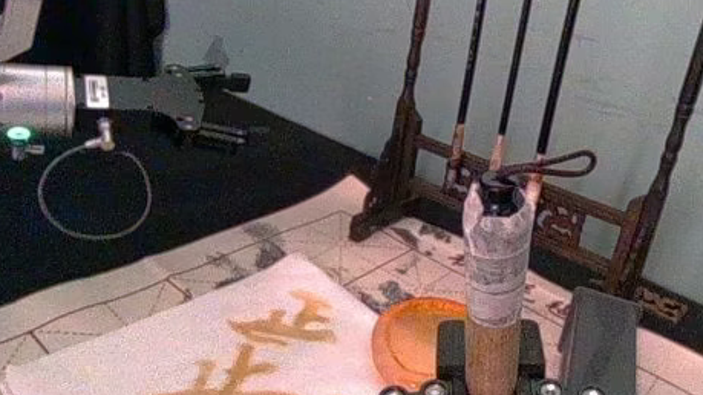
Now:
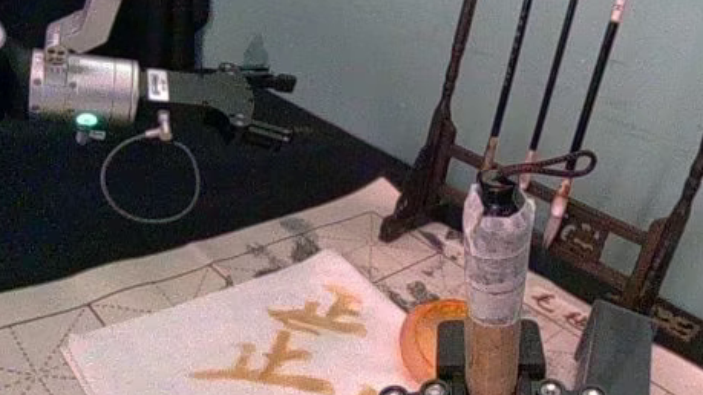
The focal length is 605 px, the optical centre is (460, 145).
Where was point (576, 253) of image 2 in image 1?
[555, 239]
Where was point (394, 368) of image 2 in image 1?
[366, 374]
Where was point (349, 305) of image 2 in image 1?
[318, 311]
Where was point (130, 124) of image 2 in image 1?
[69, 135]
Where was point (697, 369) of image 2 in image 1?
[686, 351]
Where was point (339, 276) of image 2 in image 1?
[306, 281]
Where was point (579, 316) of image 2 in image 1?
[561, 304]
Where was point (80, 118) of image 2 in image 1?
[11, 132]
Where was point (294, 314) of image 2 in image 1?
[258, 325]
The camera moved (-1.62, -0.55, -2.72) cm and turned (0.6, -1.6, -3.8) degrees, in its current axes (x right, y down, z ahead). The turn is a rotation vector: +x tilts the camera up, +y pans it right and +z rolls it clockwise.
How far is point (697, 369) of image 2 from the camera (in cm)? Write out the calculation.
In image 1: (686, 351)
Lens distortion: small
Without the rotation = (686, 351) rotated by (-0.6, 1.6, 3.8) degrees = (692, 376)
Disparity in y = 376 - 369 = 7 px, too small to triangulate
Depth by eye ≈ 52.9 cm
